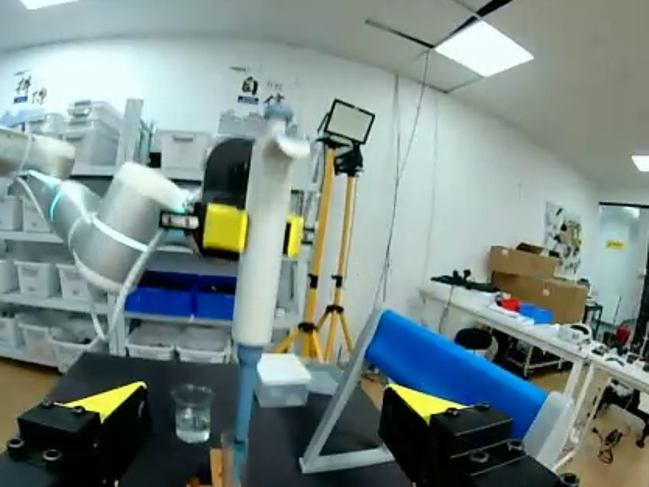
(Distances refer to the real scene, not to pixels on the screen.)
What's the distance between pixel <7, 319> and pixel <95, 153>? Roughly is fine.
130 cm

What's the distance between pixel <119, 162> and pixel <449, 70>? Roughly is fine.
270 cm

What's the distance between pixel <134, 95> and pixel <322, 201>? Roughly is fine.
167 cm

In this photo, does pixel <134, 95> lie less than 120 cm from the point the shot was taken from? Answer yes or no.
no

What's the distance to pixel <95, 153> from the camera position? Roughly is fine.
158 cm

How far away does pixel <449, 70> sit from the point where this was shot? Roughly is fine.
250 cm

